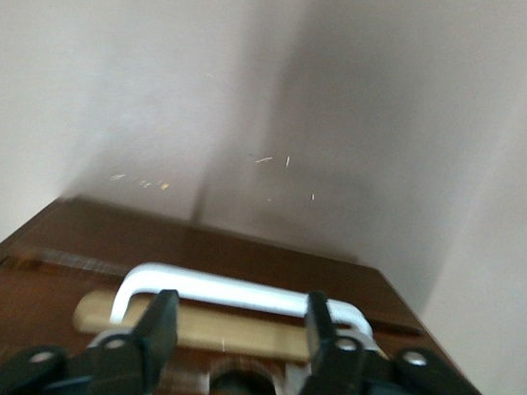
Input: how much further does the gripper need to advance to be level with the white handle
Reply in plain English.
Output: It's 2.4 in.
